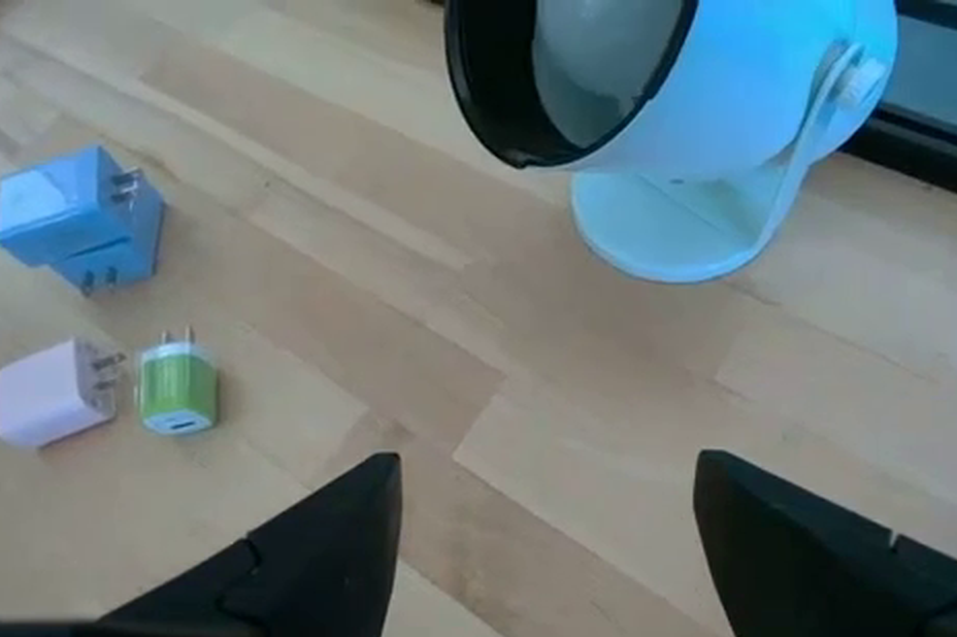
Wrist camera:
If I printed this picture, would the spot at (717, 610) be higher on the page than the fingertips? no
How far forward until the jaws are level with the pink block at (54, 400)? approximately 19.2 cm
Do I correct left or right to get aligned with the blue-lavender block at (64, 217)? left
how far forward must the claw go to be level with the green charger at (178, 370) approximately 19.3 cm
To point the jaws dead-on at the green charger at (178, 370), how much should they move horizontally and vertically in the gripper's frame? left: 15.8 cm, then down: 5.3 cm
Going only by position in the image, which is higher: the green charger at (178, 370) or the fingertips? the green charger at (178, 370)
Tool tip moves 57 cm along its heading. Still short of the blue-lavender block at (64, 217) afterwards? no
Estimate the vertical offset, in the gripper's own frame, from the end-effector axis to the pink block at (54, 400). down: 6.9 cm
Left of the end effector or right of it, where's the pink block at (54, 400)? left
